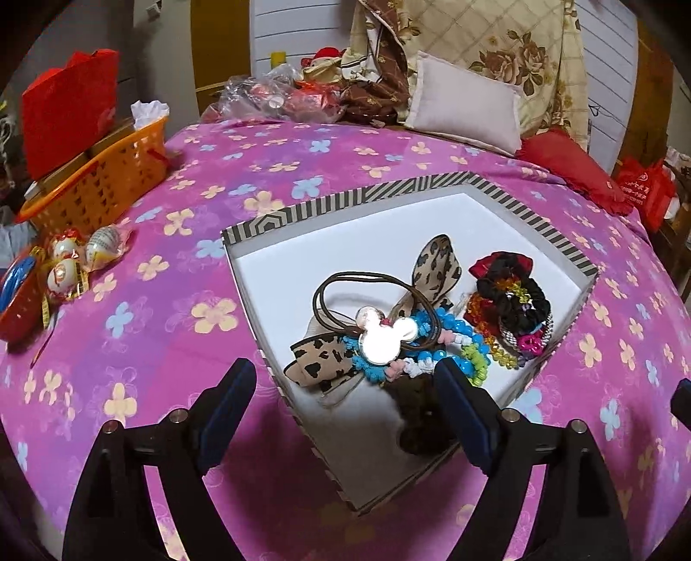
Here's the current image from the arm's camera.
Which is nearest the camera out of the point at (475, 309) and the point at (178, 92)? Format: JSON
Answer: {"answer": "point at (475, 309)"}
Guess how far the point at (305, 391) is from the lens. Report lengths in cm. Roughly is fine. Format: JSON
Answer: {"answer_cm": 16}
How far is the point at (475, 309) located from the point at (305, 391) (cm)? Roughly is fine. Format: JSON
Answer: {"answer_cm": 14}
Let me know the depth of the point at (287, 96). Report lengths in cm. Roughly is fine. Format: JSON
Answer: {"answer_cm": 67}
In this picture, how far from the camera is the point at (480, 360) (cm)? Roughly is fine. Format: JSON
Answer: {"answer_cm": 15}
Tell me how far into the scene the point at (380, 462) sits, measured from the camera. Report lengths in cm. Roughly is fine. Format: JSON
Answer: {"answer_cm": 13}
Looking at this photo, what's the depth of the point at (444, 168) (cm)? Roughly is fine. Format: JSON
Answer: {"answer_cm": 38}
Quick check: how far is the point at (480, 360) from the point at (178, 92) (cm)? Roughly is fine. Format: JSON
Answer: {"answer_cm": 161}
